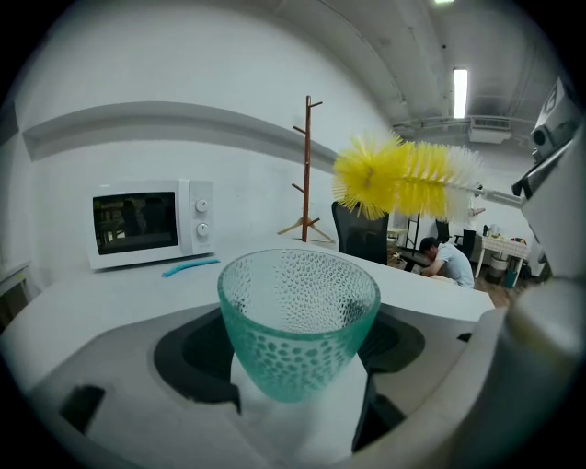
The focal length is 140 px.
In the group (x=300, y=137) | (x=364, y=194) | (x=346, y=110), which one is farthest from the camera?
(x=346, y=110)

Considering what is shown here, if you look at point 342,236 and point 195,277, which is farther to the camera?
point 342,236

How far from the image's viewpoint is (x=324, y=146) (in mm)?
1049

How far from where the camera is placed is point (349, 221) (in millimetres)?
1039

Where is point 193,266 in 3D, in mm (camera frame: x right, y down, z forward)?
(-288, 94, 349)

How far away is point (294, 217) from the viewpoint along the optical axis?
114.6 cm

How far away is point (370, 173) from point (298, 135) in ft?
3.440

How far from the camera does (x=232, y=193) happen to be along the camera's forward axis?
810mm

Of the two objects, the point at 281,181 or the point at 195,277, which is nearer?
the point at 195,277

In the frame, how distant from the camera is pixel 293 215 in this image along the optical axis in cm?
113.0

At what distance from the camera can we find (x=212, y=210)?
0.413 m

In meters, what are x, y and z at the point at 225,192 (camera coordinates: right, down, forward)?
(-0.412, -0.260, 0.785)

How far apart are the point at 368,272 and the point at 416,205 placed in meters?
0.324

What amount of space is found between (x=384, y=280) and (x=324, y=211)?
1099 mm

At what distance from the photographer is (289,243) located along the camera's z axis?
2.184 feet

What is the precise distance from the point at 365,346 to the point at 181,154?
0.985 m

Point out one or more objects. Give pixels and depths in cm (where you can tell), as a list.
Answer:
- dimpled cup (298, 322)
- brush (405, 175): 8.0 cm

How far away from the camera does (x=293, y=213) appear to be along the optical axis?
113.2cm
